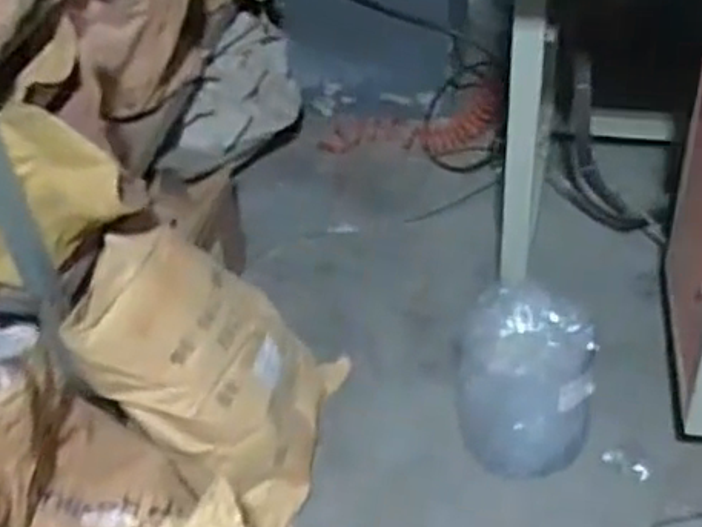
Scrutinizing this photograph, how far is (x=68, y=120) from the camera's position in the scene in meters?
1.251

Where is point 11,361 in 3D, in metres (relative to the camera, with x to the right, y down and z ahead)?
(-0.355, 0.103, 0.991)

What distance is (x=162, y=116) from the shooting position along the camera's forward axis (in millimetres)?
1713

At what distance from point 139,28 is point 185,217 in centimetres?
39.6

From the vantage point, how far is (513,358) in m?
1.476

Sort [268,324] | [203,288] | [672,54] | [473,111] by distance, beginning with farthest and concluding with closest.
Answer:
1. [473,111]
2. [672,54]
3. [268,324]
4. [203,288]

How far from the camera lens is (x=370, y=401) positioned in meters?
1.703

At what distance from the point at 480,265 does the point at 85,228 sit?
0.903 metres

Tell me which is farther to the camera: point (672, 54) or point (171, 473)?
point (672, 54)

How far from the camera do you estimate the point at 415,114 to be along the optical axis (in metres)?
2.338

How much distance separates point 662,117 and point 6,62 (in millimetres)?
1356

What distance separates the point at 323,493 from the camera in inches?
62.23

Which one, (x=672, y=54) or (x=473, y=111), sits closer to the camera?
(x=672, y=54)

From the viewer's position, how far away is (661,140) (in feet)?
6.501

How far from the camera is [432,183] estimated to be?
7.565 feet

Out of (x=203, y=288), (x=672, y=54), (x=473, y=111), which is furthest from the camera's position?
(x=473, y=111)

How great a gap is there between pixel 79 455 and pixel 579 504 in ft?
2.697

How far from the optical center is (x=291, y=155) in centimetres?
230.3

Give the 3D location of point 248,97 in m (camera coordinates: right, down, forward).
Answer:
(-0.230, -0.372, 2.065)

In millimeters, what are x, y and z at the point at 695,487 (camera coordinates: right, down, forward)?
(576, 375, 1529)

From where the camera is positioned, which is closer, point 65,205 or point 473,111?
point 65,205

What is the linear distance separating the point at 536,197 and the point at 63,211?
3.646 ft

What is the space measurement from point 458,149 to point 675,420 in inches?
37.35
